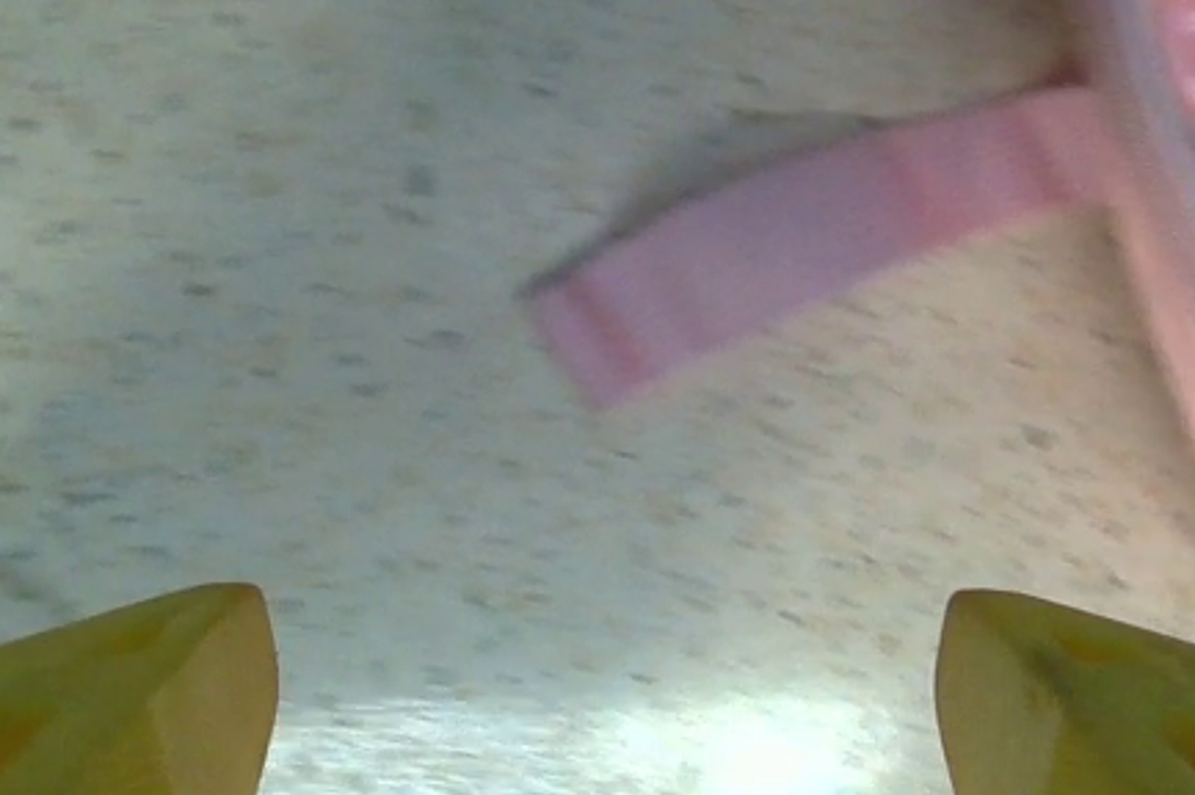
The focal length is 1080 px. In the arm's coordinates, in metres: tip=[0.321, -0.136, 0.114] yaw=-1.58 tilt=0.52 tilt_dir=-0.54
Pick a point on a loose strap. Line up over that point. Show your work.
Loose strap: at (810, 241)
Where the gripper would land: (446, 427)
Error right in the image ≈ 0.070 m
Error up in the image ≈ 0.033 m
Image right, in the arm's axes = (cos(yaw), sin(yaw)) = (cos(-1.58), sin(-1.58)) = (-0.009, -1.000)
Image up, in the arm's axes = (-sin(yaw), cos(yaw)) = (1.000, -0.009)
Move = error right * image right + error up * image up = 0.070 * (-0.009, -1.000) + 0.033 * (1.000, -0.009) = (0.032, -0.070) m
Target = tip + move = (0.321, -0.136) + (0.032, -0.070) = (0.353, -0.206) m
Length of the move = sqrt(0.032^2 + (-0.070)^2) = 0.077 m
Lined up to begin with (within 0.02 m)? 0.077 >= 0.02, so no
